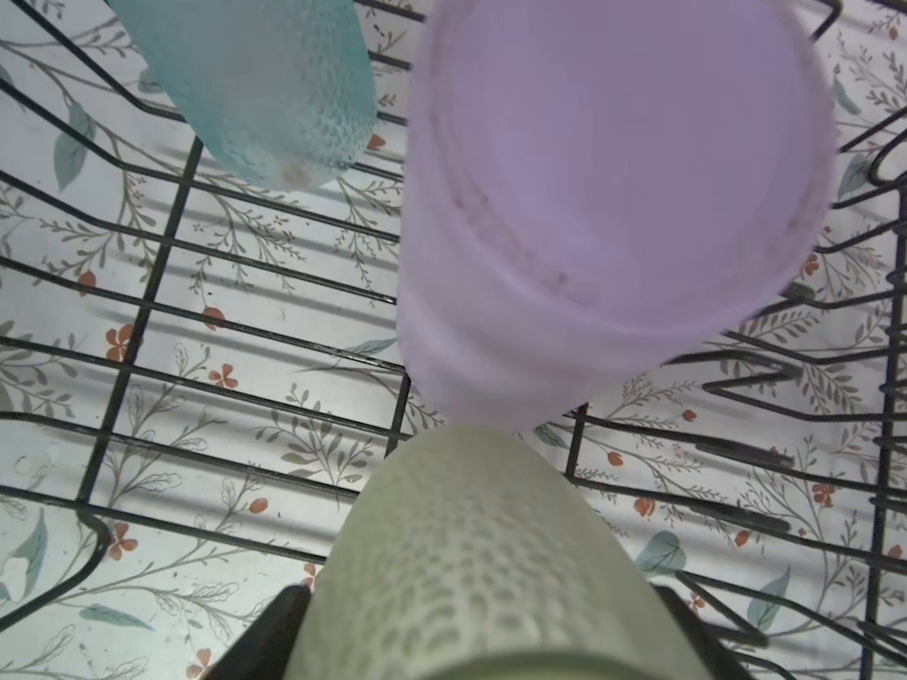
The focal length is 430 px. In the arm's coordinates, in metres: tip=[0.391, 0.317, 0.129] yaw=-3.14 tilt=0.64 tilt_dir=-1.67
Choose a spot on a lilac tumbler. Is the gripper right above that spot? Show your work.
Lilac tumbler: at (614, 191)
Where the gripper would land: (457, 523)
Offset right in the picture ≈ 0.013 m
Offset up in the picture ≈ 0.064 m
Picture right, in the arm's axes = (cos(yaw), sin(yaw)) = (cos(-3.14), sin(-3.14)) = (-1.000, -0.002)
Picture up, in the arm's axes = (-sin(yaw), cos(yaw)) = (0.002, -1.000)
Move = offset right × picture right + offset up × picture up = 0.013 × (-1.000, -0.002) + 0.064 × (0.002, -1.000) = (-0.013, -0.064) m
Target = tip + move = (0.391, 0.317) + (-0.013, -0.064) = (0.378, 0.253) m
Length of the move = √((-0.013)² + (-0.064)²) = 0.065 m
Lined up (within 0.02 m)? 0.065 ≥ 0.02, so no
